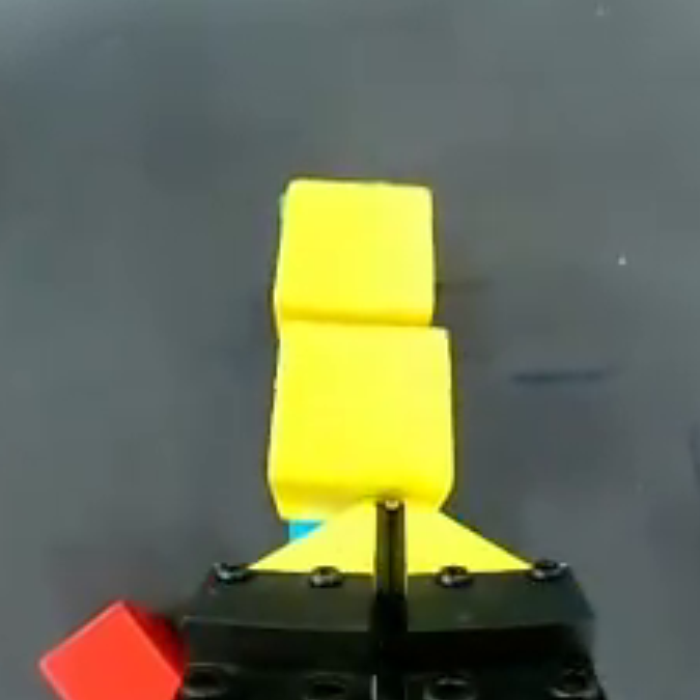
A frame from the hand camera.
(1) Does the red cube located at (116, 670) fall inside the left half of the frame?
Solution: yes
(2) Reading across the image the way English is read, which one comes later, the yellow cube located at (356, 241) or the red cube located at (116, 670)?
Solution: the yellow cube
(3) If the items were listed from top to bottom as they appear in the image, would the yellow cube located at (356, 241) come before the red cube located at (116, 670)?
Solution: yes
